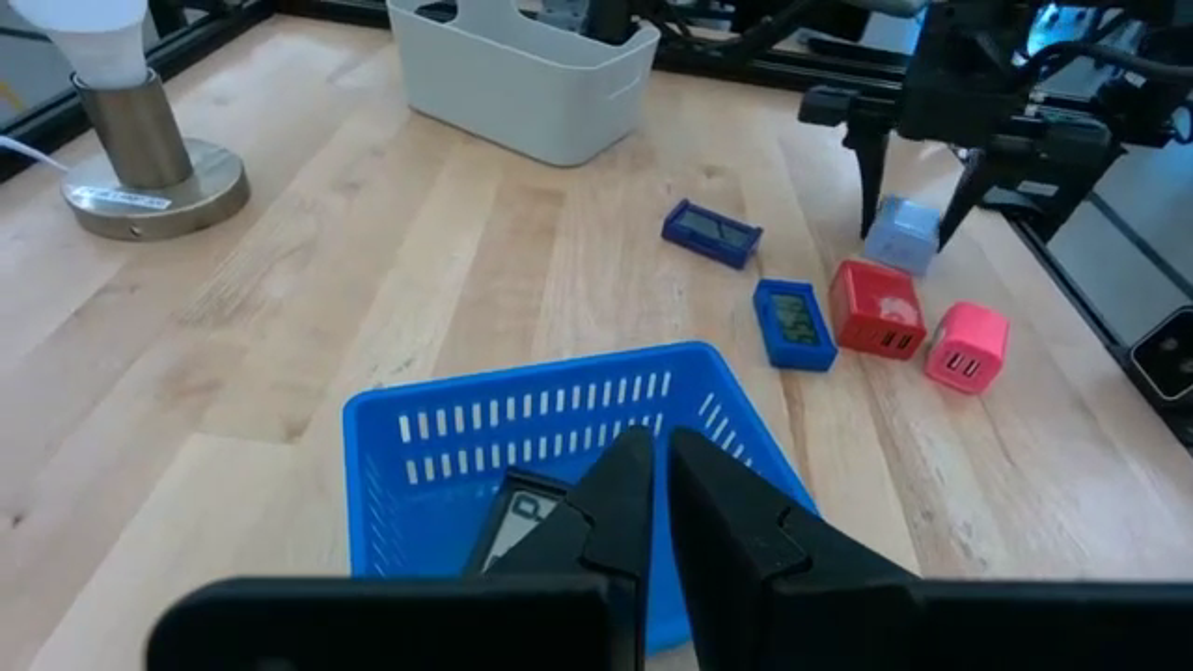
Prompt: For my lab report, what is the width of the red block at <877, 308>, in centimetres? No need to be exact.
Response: ~5 centimetres

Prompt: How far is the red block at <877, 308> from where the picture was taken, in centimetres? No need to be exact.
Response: ~35 centimetres

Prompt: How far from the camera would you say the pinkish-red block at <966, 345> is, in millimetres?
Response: ~332 millimetres

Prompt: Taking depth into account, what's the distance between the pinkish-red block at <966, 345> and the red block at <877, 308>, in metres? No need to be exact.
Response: ~0.05 metres

